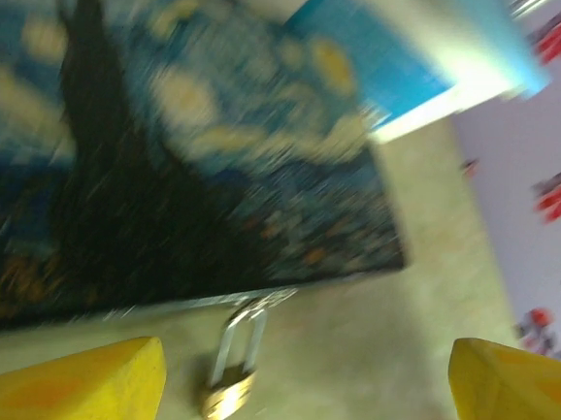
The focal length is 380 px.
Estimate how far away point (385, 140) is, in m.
0.47
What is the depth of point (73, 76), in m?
0.14
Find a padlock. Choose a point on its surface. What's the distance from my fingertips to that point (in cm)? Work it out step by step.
Where the fingertips would meet: pixel (306, 333), depth ≈ 9.5 cm
Padlock: pixel (227, 389), depth ≈ 20.1 cm
Ahead = object depth − fingertip depth = 20.1 − 9.5 = 10.6 cm
Right of the fingertips ≈ -4.1 cm
Down from the fingertips ≈ 6.3 cm
Total distance = √(ahead² + right² + down²) = √(10.6² + (-4.1)² + 6.3²) = 13.0 cm
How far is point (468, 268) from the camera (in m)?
0.55
